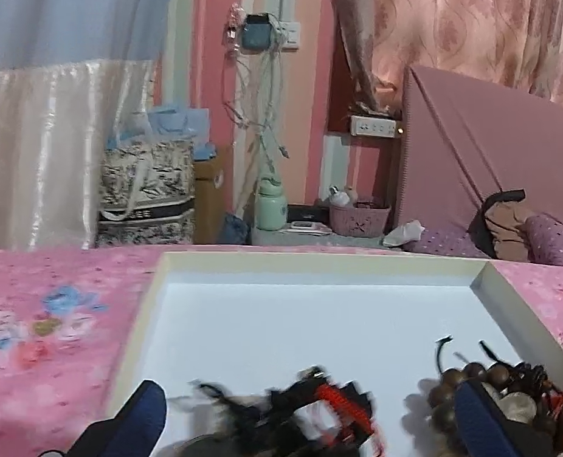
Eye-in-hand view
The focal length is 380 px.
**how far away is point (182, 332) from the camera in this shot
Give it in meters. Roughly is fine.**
approx. 0.29 meters

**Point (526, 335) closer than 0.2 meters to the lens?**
no

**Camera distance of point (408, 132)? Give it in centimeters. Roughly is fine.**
approx. 109 centimeters

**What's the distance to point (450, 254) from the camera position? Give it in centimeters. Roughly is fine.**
approx. 99 centimeters

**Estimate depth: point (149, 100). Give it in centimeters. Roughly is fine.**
approx. 114 centimeters

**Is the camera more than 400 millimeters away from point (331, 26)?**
yes

